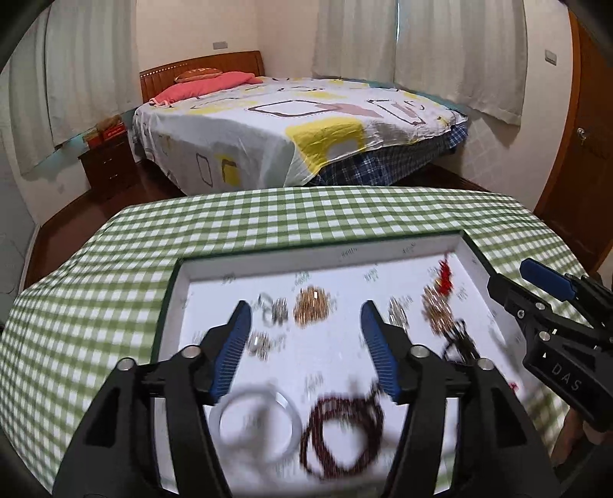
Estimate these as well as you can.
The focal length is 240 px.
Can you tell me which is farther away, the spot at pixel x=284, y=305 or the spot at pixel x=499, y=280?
Looks like the spot at pixel x=284, y=305.
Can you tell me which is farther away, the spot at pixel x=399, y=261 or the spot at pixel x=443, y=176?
Looks like the spot at pixel x=443, y=176.
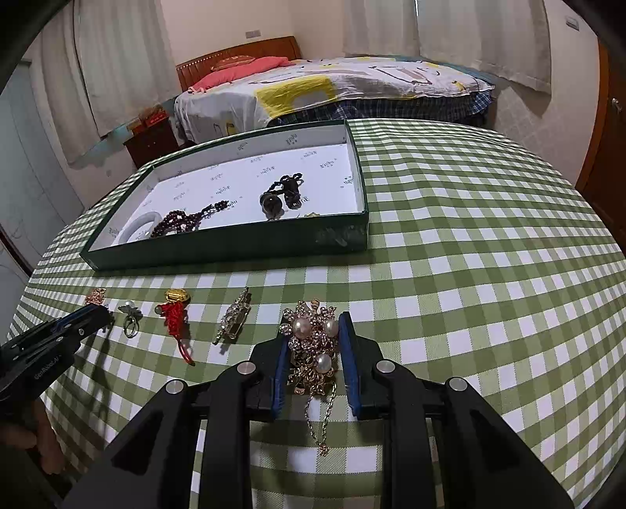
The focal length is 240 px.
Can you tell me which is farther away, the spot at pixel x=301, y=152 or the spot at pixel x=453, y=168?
Looks like the spot at pixel x=301, y=152.
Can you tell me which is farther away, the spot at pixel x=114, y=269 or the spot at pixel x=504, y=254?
Looks like the spot at pixel x=114, y=269.
